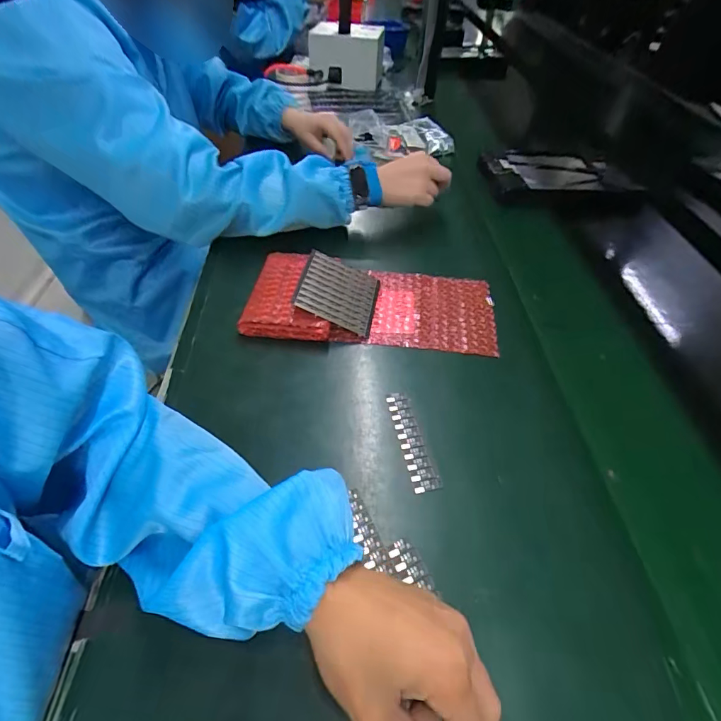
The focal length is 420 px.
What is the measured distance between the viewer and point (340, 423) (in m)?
0.38

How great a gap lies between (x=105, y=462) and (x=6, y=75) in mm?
528

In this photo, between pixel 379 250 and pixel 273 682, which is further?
pixel 379 250

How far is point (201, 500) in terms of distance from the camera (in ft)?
0.84

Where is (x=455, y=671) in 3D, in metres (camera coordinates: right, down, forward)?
(0.045, 0.148, 0.200)

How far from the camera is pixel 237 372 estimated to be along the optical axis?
0.43 metres

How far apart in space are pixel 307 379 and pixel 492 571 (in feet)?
0.74

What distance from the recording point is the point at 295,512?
0.24 metres

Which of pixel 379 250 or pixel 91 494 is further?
pixel 379 250

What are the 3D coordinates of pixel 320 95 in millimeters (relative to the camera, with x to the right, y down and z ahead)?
(-87, -577, 915)

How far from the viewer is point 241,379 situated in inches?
16.46

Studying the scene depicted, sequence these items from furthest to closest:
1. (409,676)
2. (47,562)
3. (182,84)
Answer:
(182,84), (47,562), (409,676)

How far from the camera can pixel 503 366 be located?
16.49 inches

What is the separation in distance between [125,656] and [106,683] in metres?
0.01

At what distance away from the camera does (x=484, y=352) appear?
43.2 centimetres

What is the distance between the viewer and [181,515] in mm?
253

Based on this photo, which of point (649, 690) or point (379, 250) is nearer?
point (649, 690)

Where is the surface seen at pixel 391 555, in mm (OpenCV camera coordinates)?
(22, 141, 303)

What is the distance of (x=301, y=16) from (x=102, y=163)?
2.724 ft

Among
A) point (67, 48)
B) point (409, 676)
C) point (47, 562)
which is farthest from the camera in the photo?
point (67, 48)

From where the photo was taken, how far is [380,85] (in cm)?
103.1

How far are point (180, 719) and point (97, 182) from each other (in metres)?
0.58

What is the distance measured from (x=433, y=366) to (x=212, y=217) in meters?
0.33
